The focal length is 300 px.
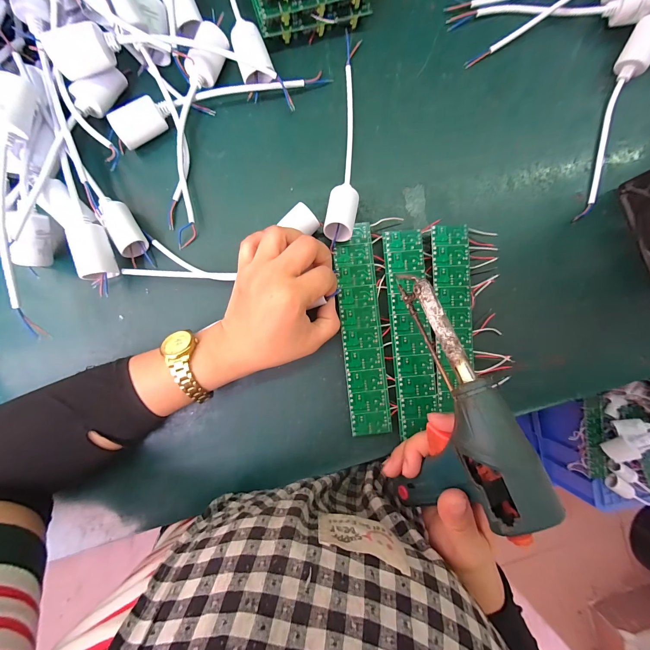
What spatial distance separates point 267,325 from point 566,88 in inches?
16.04

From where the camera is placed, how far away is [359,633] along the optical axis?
154 millimetres

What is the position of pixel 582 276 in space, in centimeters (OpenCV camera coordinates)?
(27.4, -5.1, 31.8)

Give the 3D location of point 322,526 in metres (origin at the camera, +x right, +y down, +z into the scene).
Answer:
(-0.002, 0.136, 0.201)

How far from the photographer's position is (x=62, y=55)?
0.842ft

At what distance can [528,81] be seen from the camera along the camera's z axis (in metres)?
0.32

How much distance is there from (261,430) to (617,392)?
71.4cm

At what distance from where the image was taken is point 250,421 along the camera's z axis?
291 millimetres

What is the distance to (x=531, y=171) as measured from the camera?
31.5 cm

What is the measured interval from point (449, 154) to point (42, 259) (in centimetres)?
40.0

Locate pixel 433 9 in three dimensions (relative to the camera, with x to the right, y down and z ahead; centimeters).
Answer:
(11.3, -32.9, 31.1)

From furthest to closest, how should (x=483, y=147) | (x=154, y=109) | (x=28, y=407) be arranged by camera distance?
(x=483, y=147) > (x=154, y=109) > (x=28, y=407)

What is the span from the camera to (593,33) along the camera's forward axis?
0.32 metres

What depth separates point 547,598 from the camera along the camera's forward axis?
4.471 ft

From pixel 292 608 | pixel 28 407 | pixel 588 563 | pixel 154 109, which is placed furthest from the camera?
pixel 588 563

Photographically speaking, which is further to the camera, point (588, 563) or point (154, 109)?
point (588, 563)

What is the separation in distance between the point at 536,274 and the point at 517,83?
8.05 inches

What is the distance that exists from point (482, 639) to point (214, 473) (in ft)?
0.76

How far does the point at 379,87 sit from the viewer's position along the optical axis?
0.31 metres

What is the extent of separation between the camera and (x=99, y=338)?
0.29m

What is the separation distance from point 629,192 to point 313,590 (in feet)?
1.49

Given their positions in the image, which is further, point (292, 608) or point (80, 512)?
point (80, 512)

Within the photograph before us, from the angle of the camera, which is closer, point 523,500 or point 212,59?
point 523,500
